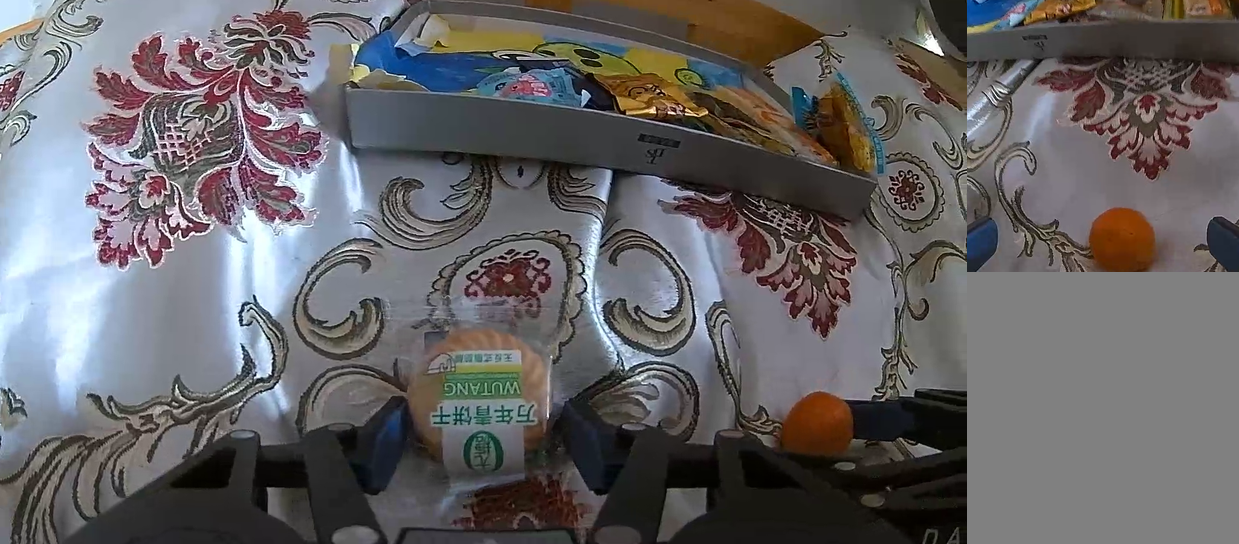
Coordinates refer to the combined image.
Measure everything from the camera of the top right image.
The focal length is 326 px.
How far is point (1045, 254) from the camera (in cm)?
18.9
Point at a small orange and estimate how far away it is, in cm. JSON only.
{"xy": [1123, 246], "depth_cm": 16.7}
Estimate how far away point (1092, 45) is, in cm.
24.4
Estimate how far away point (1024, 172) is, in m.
0.22
